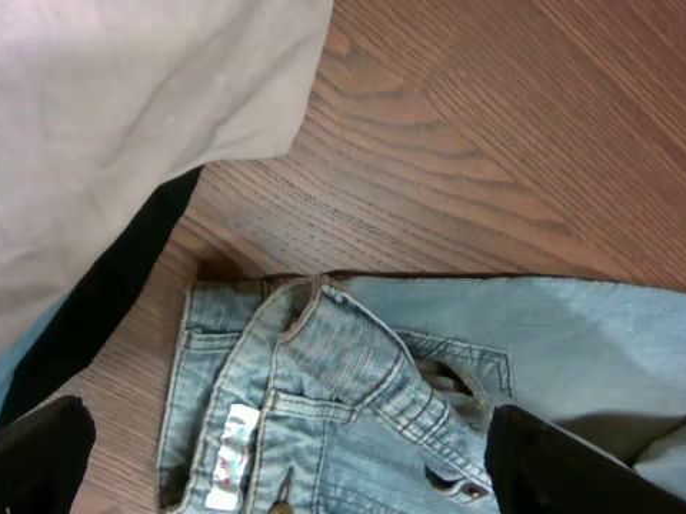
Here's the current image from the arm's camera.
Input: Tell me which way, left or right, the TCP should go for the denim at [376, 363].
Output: Right
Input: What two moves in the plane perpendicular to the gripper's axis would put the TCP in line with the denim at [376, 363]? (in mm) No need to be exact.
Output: 42 mm to the right, 72 mm down
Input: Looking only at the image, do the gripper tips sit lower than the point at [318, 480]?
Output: No
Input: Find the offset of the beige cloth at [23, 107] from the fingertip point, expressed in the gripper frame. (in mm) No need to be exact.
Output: 106 mm to the left, 45 mm up, 121 mm forward
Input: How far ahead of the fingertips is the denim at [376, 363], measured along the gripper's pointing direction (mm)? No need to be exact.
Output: 108 mm
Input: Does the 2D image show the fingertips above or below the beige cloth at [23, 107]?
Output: Below
